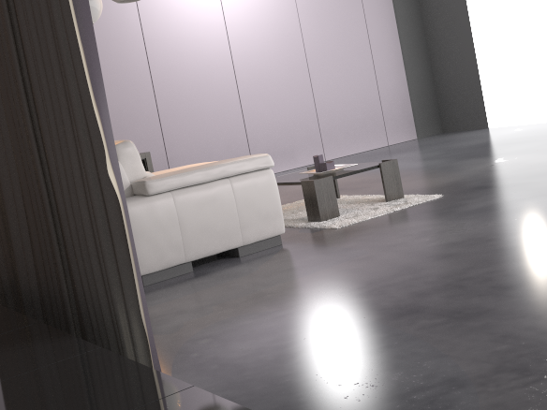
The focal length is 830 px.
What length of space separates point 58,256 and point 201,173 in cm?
177

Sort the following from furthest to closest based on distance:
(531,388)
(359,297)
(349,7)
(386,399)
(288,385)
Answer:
(349,7) → (359,297) → (288,385) → (386,399) → (531,388)

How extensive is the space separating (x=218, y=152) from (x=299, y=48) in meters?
1.66

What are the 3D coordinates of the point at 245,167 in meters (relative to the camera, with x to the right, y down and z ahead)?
(-0.15, -0.21, 4.64)

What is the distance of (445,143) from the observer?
30.4 feet

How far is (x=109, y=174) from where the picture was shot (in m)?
2.18

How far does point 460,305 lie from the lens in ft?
9.40

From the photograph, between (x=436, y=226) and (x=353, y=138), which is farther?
(x=353, y=138)

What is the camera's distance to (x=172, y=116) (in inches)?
355

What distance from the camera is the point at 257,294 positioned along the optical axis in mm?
3684

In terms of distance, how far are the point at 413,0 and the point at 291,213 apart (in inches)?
231

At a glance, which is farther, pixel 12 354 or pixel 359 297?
pixel 359 297

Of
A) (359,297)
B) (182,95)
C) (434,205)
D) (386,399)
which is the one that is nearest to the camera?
(386,399)

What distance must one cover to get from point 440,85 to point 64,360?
941 cm

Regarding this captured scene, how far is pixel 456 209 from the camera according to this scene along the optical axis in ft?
15.8

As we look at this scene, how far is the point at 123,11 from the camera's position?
871 cm

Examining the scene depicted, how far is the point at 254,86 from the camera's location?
9.51m

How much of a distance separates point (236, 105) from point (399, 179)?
413 cm

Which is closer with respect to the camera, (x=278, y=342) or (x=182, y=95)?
(x=278, y=342)

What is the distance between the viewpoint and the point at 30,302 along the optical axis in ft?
10.6

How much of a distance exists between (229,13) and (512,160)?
4.12 meters

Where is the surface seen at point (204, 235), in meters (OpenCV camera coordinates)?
(-0.36, 0.16, 4.52)

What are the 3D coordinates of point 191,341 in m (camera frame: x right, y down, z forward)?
(-0.30, 0.50, 3.15)
